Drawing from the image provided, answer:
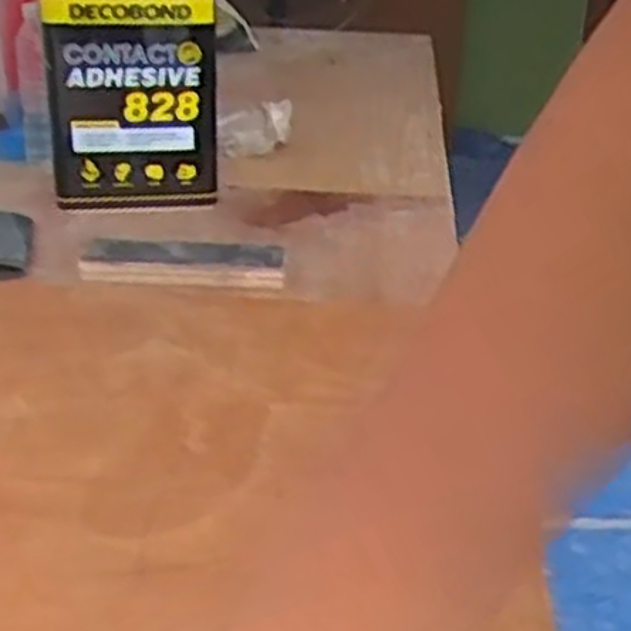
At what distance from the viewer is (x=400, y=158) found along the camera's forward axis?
1263mm

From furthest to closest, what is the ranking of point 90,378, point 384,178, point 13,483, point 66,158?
point 384,178 → point 66,158 → point 90,378 → point 13,483

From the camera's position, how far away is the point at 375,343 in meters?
0.73

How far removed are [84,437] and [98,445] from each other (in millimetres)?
15

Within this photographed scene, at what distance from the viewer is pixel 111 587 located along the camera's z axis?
19.69 inches

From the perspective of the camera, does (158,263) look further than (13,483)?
Yes

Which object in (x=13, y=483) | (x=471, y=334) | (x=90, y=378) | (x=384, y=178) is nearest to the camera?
(x=471, y=334)

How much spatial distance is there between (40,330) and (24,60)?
1.783 feet

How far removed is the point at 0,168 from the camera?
1272mm

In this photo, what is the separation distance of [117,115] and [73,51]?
0.239ft

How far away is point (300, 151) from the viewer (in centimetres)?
137.5

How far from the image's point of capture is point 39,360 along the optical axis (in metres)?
0.71

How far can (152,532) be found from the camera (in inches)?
21.15

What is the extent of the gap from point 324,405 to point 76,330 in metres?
0.21

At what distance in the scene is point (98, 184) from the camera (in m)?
1.07

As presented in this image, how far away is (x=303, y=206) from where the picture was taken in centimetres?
111.0

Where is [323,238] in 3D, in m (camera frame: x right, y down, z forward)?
(0.008, -0.077, 1.015)

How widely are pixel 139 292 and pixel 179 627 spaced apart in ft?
1.42

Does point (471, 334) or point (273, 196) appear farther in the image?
point (273, 196)

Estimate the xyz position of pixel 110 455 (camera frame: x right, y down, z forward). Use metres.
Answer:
(-0.121, 0.083, 0.603)

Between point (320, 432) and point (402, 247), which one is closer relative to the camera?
point (320, 432)

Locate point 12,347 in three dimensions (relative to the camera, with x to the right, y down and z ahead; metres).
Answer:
(-0.216, 0.023, 0.732)

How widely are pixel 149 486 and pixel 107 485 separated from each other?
0.03m
